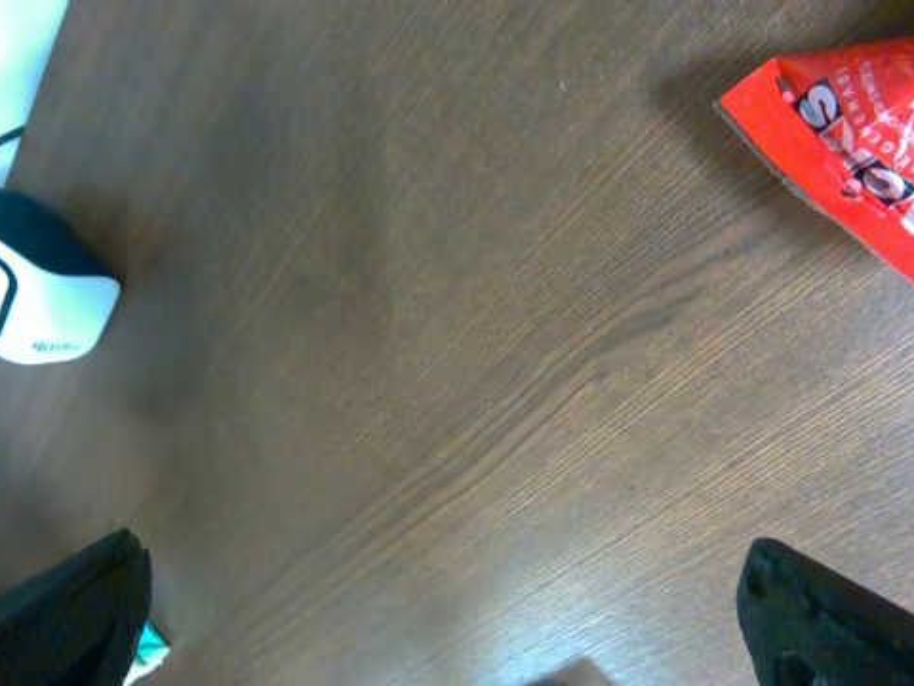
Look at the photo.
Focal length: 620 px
sideways offset of the red snack bag at (897,126) from fingertips (m; positive means right): 0.154
fingers to the red snack bag at (897,126) forward along the approach axis (m): 0.149
wrist cam up-down from the gripper axis to the red snack bag at (897,126) (m; positive means up): 0.051
